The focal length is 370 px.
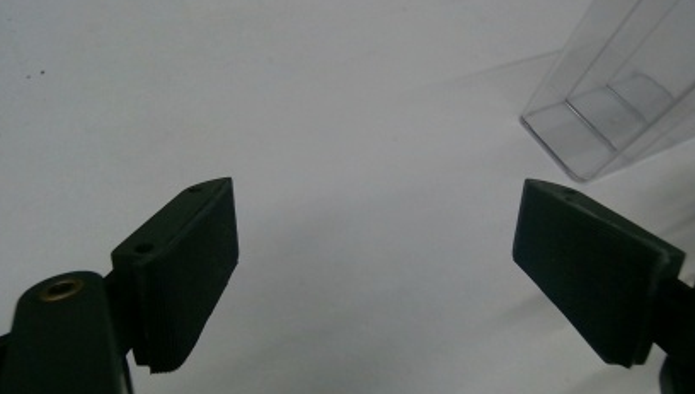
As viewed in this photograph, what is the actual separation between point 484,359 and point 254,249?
0.119 metres

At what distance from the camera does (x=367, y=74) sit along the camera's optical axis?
10.08 inches

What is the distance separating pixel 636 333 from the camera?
0.070m

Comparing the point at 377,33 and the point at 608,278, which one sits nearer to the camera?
the point at 608,278

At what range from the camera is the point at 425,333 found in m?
0.168

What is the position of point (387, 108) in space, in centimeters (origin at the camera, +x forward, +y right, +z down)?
(24.0, 2.6, -5.8)

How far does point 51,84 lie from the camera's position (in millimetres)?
230

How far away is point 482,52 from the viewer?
27.8 centimetres

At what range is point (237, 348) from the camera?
0.525ft

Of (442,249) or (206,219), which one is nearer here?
(206,219)

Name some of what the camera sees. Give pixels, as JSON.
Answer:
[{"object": "box", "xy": [620, 94]}]

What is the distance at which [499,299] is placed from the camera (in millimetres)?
179

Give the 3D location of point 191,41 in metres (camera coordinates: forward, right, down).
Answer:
(0.260, -0.110, -0.109)

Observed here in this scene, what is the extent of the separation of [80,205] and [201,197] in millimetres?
141

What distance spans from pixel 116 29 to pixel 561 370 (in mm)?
339

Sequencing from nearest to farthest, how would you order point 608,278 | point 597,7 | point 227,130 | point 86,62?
point 608,278 → point 597,7 → point 227,130 → point 86,62

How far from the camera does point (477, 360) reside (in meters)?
0.163

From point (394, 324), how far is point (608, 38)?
0.564ft
